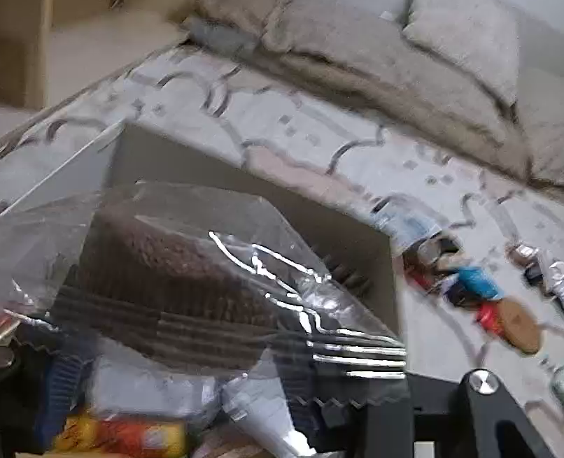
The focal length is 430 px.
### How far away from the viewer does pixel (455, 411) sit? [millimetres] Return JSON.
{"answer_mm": 77}

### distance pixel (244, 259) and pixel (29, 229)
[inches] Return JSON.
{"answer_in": 1.7}

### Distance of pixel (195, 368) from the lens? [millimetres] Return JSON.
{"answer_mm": 73}

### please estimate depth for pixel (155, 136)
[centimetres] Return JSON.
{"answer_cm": 35.0}

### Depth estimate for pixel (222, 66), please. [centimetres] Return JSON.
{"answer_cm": 86.7}

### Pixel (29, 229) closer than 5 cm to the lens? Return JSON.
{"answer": false}

